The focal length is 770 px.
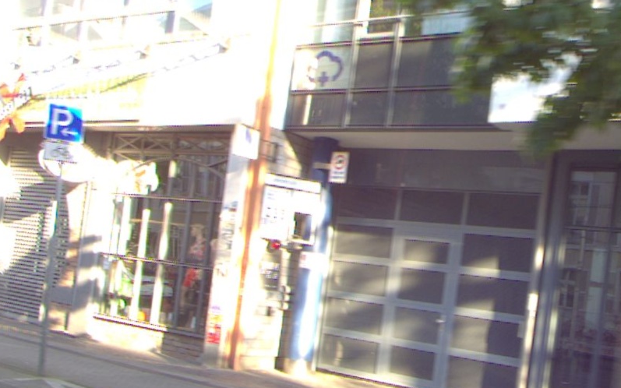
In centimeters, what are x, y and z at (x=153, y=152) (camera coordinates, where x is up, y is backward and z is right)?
(64, -1403, -263)

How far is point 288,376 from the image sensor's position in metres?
11.7

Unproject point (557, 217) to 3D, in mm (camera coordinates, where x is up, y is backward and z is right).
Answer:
(-284, -10081, 3330)

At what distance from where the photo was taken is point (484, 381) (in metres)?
10.6

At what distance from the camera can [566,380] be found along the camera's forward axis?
976 cm

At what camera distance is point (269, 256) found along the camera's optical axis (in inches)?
476

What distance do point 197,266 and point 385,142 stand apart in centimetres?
399

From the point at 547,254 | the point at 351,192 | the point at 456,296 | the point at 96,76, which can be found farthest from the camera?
the point at 96,76

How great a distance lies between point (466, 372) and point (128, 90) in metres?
7.25

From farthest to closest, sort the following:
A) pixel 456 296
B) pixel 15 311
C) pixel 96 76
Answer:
pixel 15 311 > pixel 96 76 > pixel 456 296

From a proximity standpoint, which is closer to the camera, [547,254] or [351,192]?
[547,254]

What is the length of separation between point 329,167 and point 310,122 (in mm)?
700

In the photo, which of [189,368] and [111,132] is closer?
[189,368]

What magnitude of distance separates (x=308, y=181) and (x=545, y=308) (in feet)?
13.7

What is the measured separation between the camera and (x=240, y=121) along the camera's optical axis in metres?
12.0

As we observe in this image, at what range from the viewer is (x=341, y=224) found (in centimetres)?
1269

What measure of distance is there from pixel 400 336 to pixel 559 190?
3274 mm

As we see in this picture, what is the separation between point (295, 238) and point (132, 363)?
3065 mm

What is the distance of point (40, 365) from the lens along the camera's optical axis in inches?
418

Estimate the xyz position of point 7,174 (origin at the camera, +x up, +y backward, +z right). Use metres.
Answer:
(0.32, -17.30, -6.17)

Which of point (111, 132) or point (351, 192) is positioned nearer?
point (351, 192)

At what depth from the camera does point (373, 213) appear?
1401 cm

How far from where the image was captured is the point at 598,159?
9825mm
